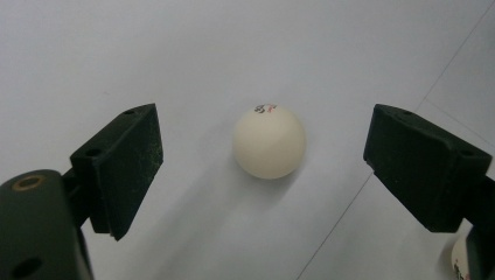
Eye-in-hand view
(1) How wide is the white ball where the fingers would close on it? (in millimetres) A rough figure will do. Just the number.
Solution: 37
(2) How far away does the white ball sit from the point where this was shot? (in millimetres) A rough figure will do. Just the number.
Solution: 120
